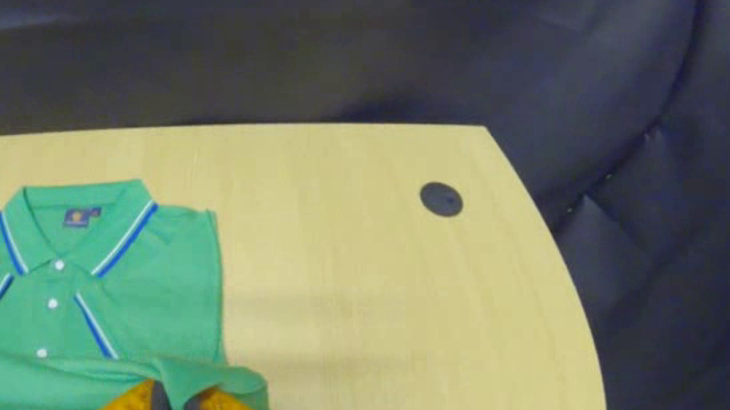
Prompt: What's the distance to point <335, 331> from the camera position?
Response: About 36.2 centimetres.

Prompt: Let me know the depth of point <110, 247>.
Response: About 35.5 centimetres.

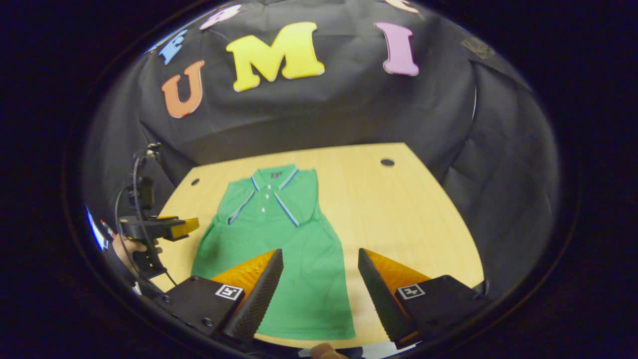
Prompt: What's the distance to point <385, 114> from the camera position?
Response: About 54.2 centimetres.

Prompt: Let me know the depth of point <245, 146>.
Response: About 64.2 centimetres.

